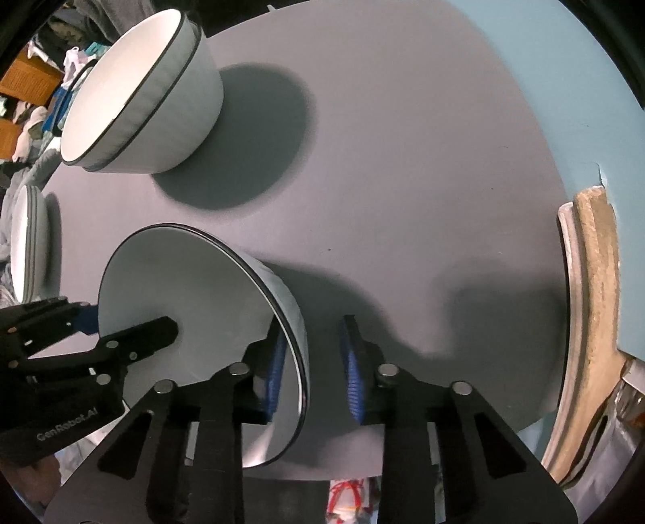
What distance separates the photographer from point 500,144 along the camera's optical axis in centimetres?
12.6

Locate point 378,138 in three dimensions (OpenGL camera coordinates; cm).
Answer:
(4.3, 7.9, -14.3)

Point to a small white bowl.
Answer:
(181, 282)

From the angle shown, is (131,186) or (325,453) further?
(131,186)

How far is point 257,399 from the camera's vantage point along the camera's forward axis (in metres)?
0.07

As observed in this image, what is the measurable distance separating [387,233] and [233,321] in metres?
0.11

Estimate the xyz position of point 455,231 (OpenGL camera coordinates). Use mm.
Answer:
(89, 18, -135)

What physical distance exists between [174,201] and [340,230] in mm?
131

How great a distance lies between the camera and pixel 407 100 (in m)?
0.14

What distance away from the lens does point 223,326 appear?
0.499 feet

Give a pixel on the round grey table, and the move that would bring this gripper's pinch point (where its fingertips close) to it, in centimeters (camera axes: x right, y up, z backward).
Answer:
[403,161], offset (5.6, 9.9, -1.1)

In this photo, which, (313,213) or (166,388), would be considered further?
(313,213)

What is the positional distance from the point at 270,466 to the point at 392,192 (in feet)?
0.78

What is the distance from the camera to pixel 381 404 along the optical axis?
6.9cm

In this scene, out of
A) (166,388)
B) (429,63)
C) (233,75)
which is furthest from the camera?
(233,75)

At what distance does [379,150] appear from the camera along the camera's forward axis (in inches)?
5.64

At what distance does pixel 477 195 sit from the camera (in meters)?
0.13

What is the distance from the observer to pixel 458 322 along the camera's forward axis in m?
0.14

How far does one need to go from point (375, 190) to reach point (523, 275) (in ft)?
0.39
